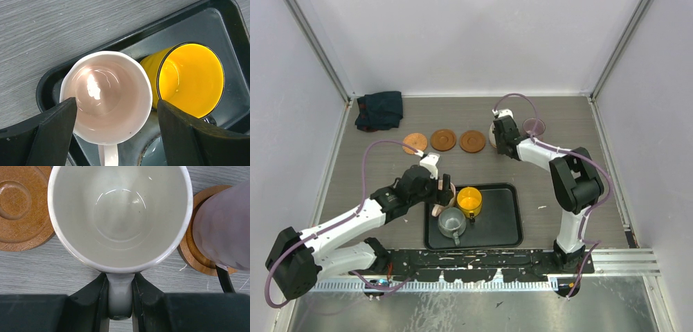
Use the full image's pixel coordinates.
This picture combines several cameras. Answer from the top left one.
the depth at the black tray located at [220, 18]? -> About 28.9 cm.
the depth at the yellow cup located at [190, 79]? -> About 23.8 cm.
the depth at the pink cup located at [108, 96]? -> About 20.6 cm.
